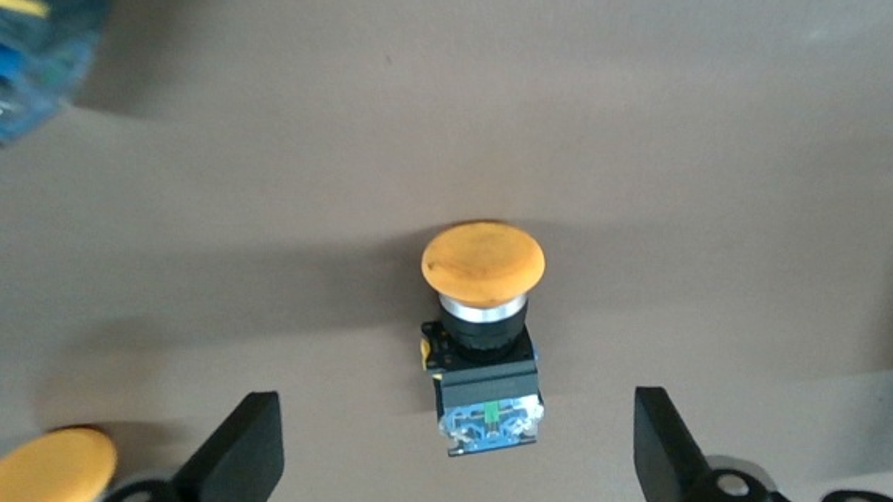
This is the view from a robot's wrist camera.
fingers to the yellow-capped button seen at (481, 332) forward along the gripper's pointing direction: 1.1 in
